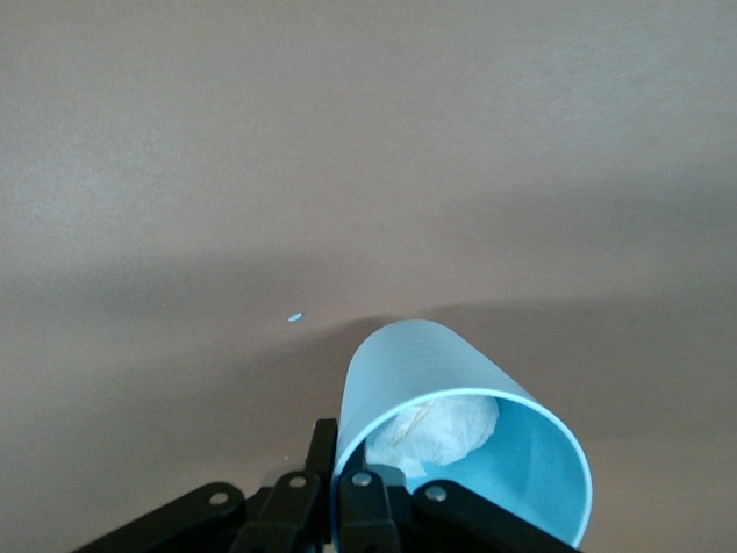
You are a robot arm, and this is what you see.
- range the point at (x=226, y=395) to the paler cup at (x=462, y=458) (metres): 0.12
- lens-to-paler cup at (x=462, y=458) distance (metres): 0.18
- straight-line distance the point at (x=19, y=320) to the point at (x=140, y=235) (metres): 0.08
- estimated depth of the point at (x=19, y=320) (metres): 0.23
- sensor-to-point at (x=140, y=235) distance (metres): 0.22
